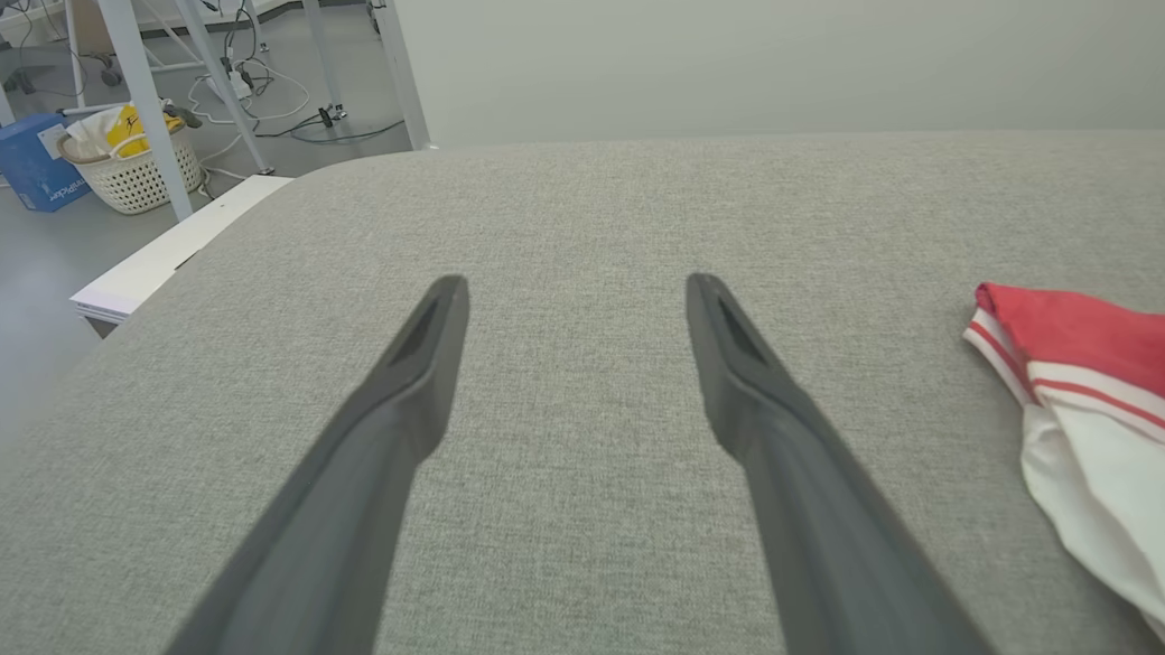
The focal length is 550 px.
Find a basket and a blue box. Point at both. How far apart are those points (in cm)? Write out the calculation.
Basket: pixel (124, 180), depth ≈ 124.0 cm
Blue box: pixel (45, 180), depth ≈ 133.1 cm
Offset across the image ≈ 29.0 cm
Depth offset = 133.1 - 124.0 = 9.1 cm
Straight-line distance = sqrt(offset across the image^2 + depth offset^2) = sqrt(29.0^2 + 9.1^2) = 30.4 cm
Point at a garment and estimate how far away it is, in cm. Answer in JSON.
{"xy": [1140, 387], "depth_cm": 17.4}
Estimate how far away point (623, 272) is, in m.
0.283
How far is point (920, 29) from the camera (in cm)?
54.6
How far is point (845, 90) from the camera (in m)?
0.596
